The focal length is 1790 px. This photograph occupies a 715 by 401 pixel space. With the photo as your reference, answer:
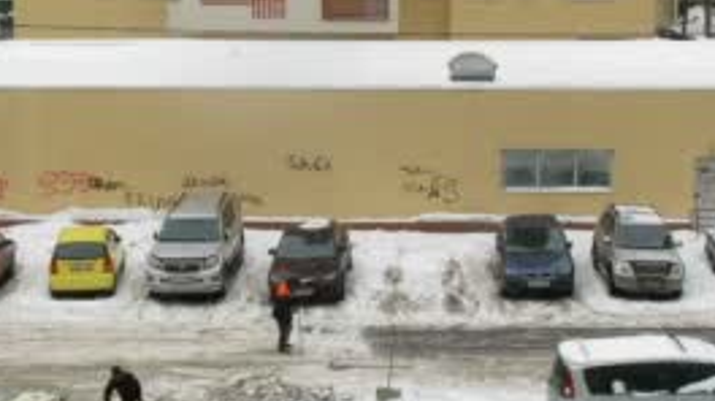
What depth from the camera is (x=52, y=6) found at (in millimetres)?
52292

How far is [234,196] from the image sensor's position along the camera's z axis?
120 feet

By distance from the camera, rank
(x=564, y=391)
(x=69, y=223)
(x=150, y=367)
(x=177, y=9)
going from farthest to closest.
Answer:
(x=177, y=9)
(x=69, y=223)
(x=150, y=367)
(x=564, y=391)

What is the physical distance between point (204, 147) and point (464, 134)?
5.36 meters

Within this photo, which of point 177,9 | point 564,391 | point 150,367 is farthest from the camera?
point 177,9

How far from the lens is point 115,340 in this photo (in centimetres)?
3017

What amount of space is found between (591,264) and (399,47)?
11843mm

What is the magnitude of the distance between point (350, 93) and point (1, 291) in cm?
832

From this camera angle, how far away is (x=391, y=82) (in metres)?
37.2

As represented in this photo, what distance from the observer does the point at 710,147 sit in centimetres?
3672

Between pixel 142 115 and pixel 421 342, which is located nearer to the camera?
pixel 421 342

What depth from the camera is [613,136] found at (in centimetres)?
3661

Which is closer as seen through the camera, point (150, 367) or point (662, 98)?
point (150, 367)

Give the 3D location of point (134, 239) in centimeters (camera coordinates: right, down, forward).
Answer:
(-443, 78, 3529)

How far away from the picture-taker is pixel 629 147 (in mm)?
36659

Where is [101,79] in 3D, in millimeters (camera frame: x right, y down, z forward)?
(-5445, -2563, 37770)

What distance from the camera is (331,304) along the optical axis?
106ft

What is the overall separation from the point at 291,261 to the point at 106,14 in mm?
22056

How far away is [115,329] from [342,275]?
14.5 ft

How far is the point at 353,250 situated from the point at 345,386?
840 centimetres

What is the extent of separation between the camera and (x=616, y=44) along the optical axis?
4589 cm

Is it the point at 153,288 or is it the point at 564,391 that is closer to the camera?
the point at 564,391

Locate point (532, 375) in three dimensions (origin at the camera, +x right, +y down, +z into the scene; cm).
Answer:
(272, 273, 2809)
